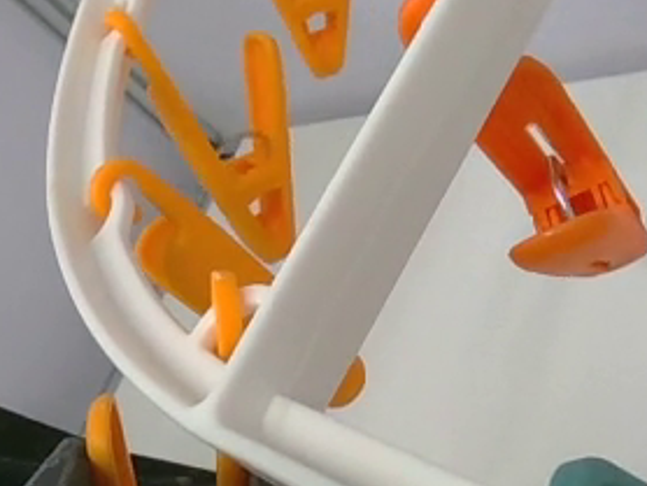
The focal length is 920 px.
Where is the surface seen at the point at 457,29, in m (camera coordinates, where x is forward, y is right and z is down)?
(0.120, 0.016, -0.026)

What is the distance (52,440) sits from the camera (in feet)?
0.601

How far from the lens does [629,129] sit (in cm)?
63.1

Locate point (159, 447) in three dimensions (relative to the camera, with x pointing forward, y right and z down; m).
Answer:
(0.744, -0.137, 0.172)

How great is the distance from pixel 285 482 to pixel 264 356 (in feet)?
0.052

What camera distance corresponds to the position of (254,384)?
0.114m

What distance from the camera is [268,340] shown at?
0.114m

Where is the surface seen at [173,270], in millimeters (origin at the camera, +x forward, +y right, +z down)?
(154, -26, 5)

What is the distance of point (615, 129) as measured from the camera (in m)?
0.638

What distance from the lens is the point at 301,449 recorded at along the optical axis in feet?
0.361

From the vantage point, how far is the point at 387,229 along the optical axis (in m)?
0.118

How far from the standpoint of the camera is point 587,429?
0.517 m

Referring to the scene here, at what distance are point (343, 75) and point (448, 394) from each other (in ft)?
1.088

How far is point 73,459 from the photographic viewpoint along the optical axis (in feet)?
0.410

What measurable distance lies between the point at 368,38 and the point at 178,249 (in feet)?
2.036

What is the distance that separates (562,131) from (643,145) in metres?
0.490

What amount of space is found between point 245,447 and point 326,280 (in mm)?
23

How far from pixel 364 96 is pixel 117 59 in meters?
0.633
